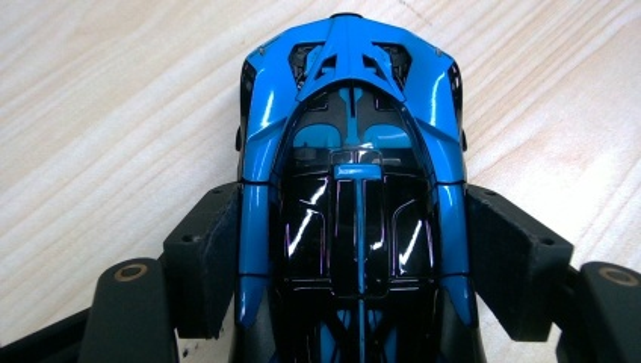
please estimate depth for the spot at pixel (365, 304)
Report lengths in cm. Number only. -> 7.5
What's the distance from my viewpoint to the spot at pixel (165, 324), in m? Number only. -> 0.050
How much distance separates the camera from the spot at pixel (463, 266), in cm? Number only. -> 7.8
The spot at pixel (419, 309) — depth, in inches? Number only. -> 3.0
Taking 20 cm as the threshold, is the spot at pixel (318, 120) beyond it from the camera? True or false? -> false
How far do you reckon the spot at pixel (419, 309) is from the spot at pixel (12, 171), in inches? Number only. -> 6.2
